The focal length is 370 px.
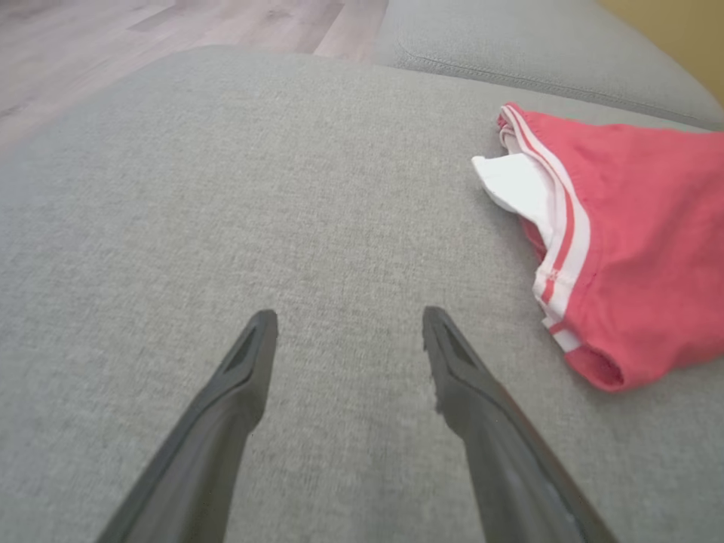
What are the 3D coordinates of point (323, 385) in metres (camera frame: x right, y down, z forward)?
(-0.015, 0.043, 0.138)

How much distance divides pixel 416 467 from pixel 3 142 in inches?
46.00

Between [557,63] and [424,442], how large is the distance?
1.982ft

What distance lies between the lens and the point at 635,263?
158 mm

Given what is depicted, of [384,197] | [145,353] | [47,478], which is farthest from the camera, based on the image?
[384,197]

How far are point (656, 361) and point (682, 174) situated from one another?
0.10 m

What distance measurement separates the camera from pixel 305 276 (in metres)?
0.17

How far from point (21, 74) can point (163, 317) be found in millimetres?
1459

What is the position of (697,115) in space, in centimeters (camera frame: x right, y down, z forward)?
(49.1, -22.8, 54.3)

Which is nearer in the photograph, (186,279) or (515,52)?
(186,279)

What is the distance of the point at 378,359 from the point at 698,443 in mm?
129

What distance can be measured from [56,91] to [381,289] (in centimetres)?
132.9

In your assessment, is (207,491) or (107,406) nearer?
(207,491)

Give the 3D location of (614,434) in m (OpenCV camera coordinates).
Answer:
(0.096, 0.062, 0.139)

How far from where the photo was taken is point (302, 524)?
4.40 inches

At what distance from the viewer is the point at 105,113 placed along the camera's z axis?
0.847ft

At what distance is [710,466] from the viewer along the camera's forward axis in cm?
13.5

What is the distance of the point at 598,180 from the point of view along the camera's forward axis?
190 millimetres

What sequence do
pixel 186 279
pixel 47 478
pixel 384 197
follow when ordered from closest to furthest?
pixel 47 478 → pixel 186 279 → pixel 384 197

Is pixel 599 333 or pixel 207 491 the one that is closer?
pixel 207 491

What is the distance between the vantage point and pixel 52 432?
0.386ft

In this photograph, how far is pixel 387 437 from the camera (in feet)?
0.42

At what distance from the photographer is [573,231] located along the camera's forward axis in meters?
0.17
